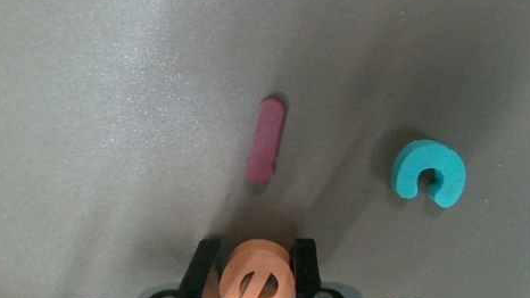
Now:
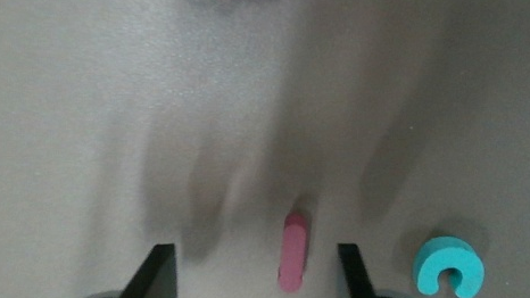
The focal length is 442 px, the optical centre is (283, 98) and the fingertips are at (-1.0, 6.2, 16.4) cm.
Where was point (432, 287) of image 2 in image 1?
[412, 189]
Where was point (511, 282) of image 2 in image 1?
[490, 198]
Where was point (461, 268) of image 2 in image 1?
[442, 170]
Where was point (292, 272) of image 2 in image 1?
[264, 159]
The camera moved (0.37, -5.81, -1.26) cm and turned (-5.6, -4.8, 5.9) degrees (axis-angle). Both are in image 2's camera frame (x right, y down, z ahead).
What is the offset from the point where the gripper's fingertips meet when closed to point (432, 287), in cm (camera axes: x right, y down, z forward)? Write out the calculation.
Same point in image 1: (412, 189)
Lens distortion: small
With the camera's turn undone = (412, 189) rotated by (5.6, 4.8, -5.9) degrees = (458, 131)
Disparity in y = 131 − 287 = -156 px
Pixels from centre = 131 − 98 = 33 px
Depth = (focal length × move down − pixels from centre × move ahead) ÷ disparity = (442 × (-5.81) − 33 × (-1.26)) ÷ (-156) = (-2568.02 − (-41.58)) ÷ (-156) = -2526.44 ÷ (-156) = 16.2 cm
Right of the camera = (x − centre x) × depth ÷ focal length = (432 − 283) × 16.2 ÷ 442 = 5.5 cm
Down from the camera = (y − centre y) × depth ÷ focal length = (287 − 98) × 16.2 ÷ 442 = 6.9 cm
From the fingertips = (right, down, depth) − fingertips = (5.5, 6.9, 16.2) − (-1.0, 6.2, 16.4) = (6.5, 0.7, -0.2) cm
Would the fingertips close on that exact spot? no
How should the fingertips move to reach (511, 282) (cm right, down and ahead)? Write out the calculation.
Same point in image 1: (490, 198)
Lens distortion: small
With the camera's turn undone = (490, 198) rotated by (5.6, 4.8, -5.9) degrees = (541, 133)
Disparity in y = 133 − 282 = -149 px
Pixels from centre = 133 − 98 = 35 px
Depth = (focal length × move down − pixels from centre × move ahead) ÷ disparity = (442 × (-5.81) − 35 × (-1.26)) ÷ (-149) = (-2568.02 − (-44.1)) ÷ (-149) = -2523.92 ÷ (-149) = 16.9 cm
Right of the camera ≈ 8.8 cm
Down from the camera ≈ 7.2 cm
From the fingertips = (right, down, depth) − fingertips = (8.8, 7.2, 16.9) − (-1.0, 6.2, 16.4) = (9.8, 1.0, 0.5) cm
Would the fingertips close on that exact spot? no
